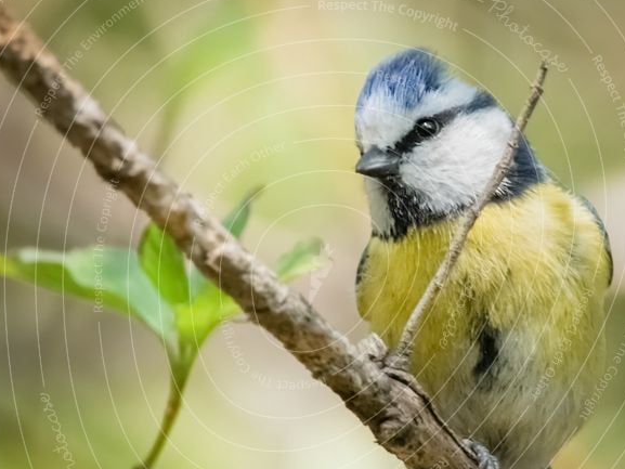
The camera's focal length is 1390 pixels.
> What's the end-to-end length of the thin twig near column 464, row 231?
0.06 m
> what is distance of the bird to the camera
0.27 m
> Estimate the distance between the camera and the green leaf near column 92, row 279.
0.24 m
